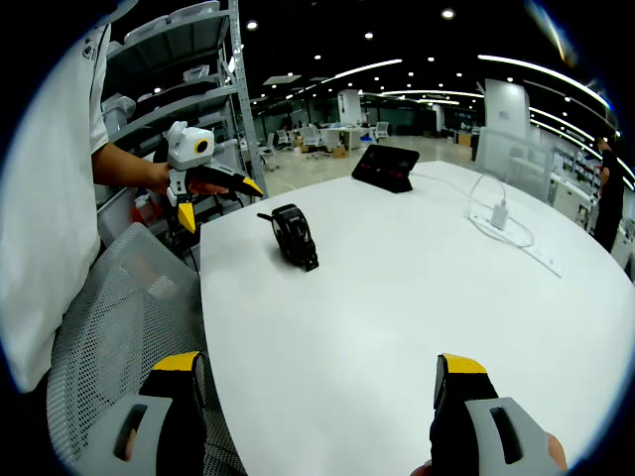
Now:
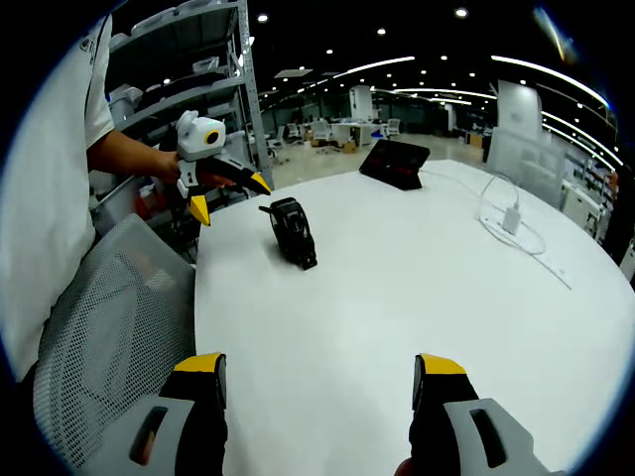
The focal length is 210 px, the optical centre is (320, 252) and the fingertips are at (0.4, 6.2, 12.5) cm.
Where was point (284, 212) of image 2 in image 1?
[286, 218]
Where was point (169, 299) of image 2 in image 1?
[173, 306]
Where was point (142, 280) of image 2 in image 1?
[144, 287]
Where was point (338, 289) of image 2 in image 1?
[340, 288]
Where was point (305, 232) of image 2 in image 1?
[306, 236]
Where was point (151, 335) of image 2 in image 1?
[159, 341]
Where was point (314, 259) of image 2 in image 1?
[316, 261]
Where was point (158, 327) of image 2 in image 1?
[166, 333]
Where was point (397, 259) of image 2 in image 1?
[393, 258]
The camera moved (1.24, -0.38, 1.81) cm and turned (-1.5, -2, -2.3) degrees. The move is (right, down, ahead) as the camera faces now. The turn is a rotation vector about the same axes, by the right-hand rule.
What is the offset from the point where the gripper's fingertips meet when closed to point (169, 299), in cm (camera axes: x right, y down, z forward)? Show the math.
Same point in image 1: (173, 306)
Lens distortion: too large to triangulate
Estimated depth ≈ 25.4 cm
Right of the camera ≈ -23.1 cm
Down from the camera ≈ 7.2 cm
From the fingertips = (right, down, depth) − fingertips = (-23.1, 7.2, 25.4) − (0.4, 6.2, 12.5) = (-23.5, 1.0, 12.9) cm
Is that point where the fingertips would close? no
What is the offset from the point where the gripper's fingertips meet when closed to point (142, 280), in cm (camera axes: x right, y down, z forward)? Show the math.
Same point in image 1: (144, 287)
Lens distortion: too large to triangulate
Estimated depth ≈ 21.2 cm
Right of the camera ≈ -24.7 cm
Down from the camera ≈ 3.8 cm
From the fingertips = (right, down, depth) − fingertips = (-24.7, 3.8, 21.2) − (0.4, 6.2, 12.5) = (-25.1, -2.4, 8.7) cm
Is that point where the fingertips would close? no
